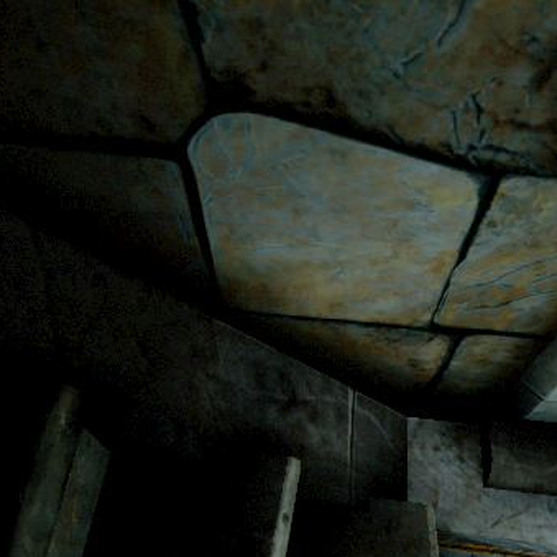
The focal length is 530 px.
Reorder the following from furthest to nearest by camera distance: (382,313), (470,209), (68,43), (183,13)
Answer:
(382,313) > (470,209) > (68,43) > (183,13)

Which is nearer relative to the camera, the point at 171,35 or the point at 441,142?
the point at 171,35

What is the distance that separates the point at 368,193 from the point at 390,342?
0.50 metres

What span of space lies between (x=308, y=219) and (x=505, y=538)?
37.0 inches

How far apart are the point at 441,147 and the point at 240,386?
2.00 ft

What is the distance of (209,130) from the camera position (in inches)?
29.4

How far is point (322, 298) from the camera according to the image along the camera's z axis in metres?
1.08

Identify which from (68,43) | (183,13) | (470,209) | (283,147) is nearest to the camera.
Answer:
(183,13)

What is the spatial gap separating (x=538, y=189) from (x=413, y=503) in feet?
2.57

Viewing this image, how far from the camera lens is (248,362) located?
1.10m

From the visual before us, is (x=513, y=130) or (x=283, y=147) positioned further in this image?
(x=283, y=147)

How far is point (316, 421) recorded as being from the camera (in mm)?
1179

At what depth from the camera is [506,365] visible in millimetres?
1228

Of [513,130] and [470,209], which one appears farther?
[470,209]

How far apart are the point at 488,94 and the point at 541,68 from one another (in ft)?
0.20

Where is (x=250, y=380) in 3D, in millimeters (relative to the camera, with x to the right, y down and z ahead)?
(-57, 211, 1091)

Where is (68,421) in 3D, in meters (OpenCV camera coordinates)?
(-0.32, 0.22, 0.81)

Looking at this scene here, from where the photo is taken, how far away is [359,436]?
49.5 inches

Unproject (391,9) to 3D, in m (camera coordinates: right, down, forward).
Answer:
(0.12, -0.29, 0.57)

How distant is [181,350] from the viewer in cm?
100

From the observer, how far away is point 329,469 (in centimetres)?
116

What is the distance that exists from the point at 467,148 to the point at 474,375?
75cm

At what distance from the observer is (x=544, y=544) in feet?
4.09
